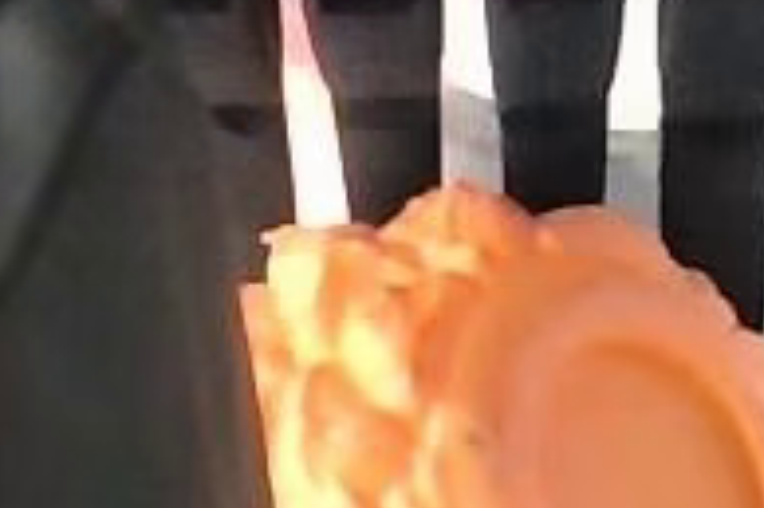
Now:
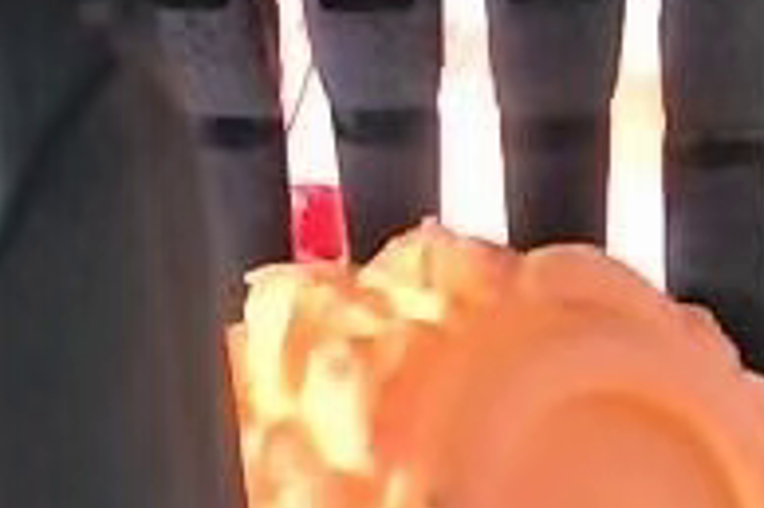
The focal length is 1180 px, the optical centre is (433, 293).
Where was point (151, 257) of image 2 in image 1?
on the gripper
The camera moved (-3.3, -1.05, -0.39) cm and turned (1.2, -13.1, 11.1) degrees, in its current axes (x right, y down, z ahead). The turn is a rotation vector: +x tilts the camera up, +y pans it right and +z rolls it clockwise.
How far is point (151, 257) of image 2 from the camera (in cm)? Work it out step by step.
In image 1: it moves with the camera, so can't triangulate
Estimated depth ≈ 5.7 cm
